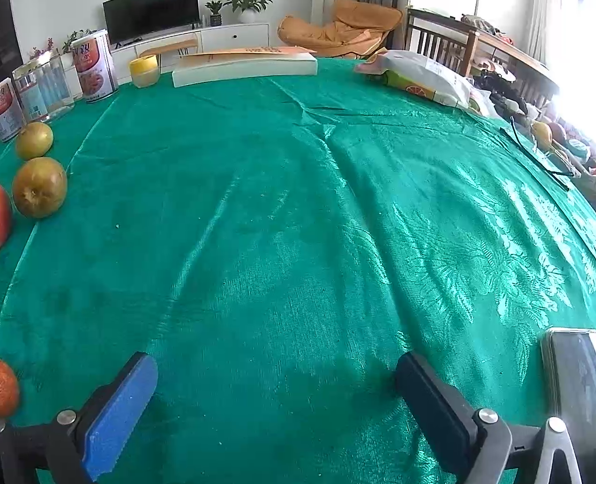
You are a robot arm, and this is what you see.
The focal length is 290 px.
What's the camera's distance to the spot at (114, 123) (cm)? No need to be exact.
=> Approximately 27 centimeters.
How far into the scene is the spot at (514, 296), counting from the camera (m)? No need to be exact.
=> Approximately 0.13 meters.
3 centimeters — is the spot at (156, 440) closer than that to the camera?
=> Nope.
